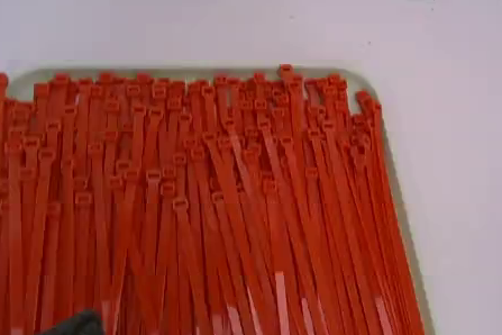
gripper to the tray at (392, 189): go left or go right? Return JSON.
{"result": "right"}
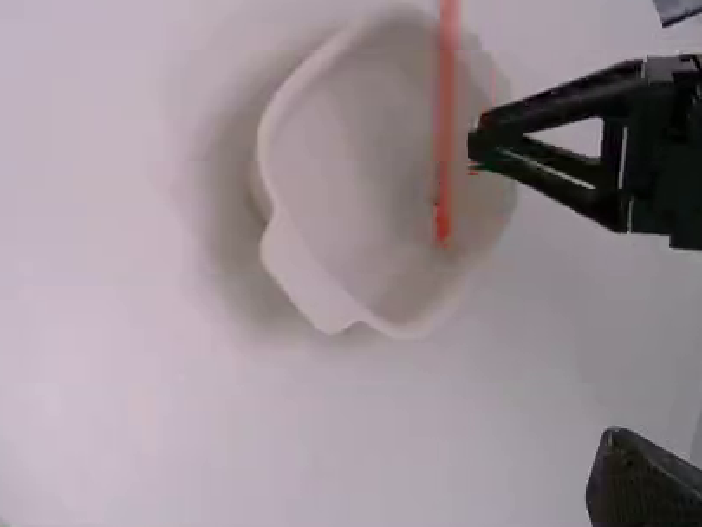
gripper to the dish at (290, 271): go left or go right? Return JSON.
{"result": "right"}
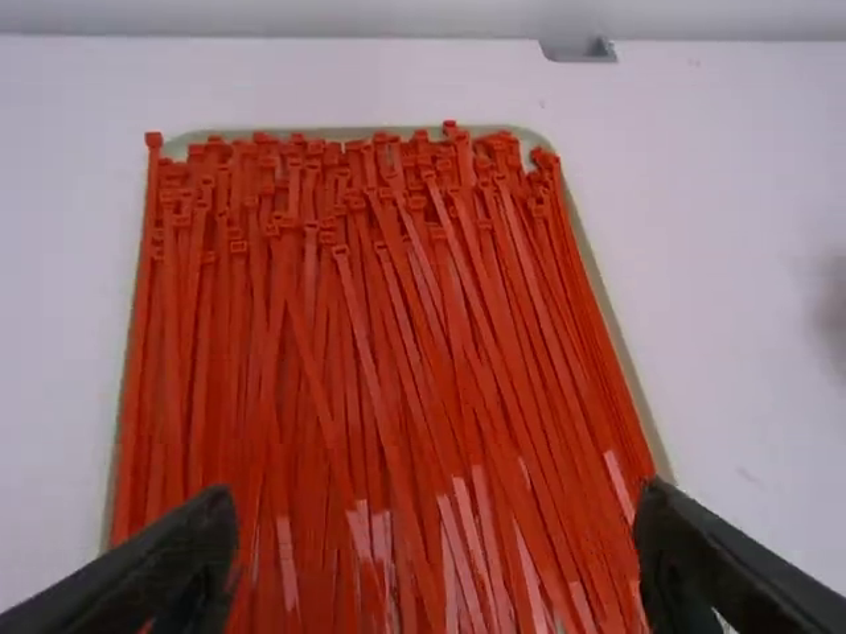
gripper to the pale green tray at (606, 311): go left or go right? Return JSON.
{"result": "right"}
